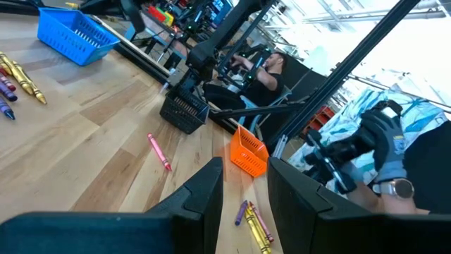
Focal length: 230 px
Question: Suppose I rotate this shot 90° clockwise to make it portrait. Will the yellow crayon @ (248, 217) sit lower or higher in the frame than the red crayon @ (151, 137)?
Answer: lower

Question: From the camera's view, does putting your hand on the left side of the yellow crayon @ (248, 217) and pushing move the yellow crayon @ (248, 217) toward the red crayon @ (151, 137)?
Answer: no

